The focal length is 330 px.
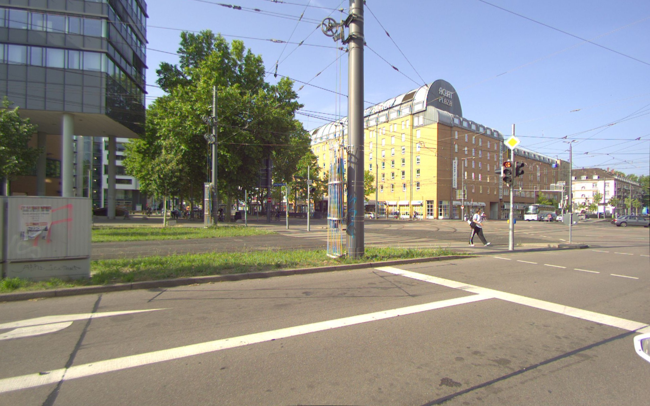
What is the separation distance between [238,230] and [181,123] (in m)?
17.0

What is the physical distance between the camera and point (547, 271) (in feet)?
24.8

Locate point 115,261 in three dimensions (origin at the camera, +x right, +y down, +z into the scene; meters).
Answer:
(-5.65, 1.43, 8.88)

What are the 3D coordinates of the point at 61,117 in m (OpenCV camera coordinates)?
(-24.83, -7.89, 31.13)

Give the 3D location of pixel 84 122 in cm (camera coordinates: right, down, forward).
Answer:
(-2601, -853, 3567)

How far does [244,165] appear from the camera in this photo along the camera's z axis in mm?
40958

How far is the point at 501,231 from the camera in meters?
23.3

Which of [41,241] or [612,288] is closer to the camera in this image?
[41,241]

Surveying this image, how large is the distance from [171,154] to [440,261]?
27.1m

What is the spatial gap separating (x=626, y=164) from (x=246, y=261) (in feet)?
118

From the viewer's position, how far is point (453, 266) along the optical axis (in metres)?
8.04

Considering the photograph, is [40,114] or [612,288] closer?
[612,288]

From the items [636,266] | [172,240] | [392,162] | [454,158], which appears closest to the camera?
[636,266]

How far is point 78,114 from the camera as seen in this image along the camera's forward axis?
107ft

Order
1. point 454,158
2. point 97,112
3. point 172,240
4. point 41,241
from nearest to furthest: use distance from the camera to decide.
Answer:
1. point 41,241
2. point 172,240
3. point 97,112
4. point 454,158

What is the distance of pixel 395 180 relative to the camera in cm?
7824

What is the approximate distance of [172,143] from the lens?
94.7 feet

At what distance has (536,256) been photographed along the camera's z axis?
996 centimetres

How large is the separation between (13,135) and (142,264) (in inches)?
529

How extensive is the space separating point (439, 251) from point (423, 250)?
53 centimetres

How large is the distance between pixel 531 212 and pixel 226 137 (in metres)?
65.6

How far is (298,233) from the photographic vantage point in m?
20.0

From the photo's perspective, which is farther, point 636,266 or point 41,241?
point 636,266
